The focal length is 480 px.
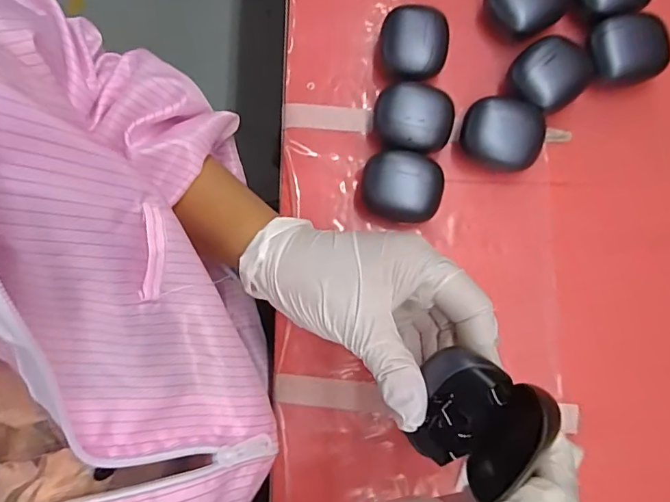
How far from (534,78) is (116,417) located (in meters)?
0.35

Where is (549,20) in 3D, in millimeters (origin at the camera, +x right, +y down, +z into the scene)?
(160, -173, 373)

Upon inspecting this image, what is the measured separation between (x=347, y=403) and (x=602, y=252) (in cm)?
21.8

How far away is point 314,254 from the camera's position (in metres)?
0.24

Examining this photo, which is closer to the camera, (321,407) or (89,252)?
(89,252)

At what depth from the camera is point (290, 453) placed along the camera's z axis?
0.33 metres

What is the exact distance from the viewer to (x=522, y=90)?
0.36 metres

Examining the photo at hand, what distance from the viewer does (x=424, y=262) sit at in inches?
9.01

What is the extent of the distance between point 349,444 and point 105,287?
0.21 meters

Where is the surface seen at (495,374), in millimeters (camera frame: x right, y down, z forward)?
(69, 54, 213)

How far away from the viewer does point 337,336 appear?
0.23 meters

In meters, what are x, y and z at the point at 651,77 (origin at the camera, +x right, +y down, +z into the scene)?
(0.234, -0.129, 0.374)

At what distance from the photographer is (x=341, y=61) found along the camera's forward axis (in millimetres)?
373

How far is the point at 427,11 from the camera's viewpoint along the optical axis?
362 mm

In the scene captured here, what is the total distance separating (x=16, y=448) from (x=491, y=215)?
0.33 metres

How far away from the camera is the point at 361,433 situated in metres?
0.34

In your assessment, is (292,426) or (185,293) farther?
(292,426)

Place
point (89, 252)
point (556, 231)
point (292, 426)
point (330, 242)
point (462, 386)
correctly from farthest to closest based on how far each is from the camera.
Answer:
1. point (556, 231)
2. point (292, 426)
3. point (330, 242)
4. point (462, 386)
5. point (89, 252)

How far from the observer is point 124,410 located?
215 mm

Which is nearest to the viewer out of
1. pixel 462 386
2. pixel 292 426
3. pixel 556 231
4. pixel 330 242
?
pixel 462 386

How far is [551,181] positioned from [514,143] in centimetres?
4.8

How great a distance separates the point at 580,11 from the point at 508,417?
1.038ft

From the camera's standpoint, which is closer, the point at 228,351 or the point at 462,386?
the point at 462,386
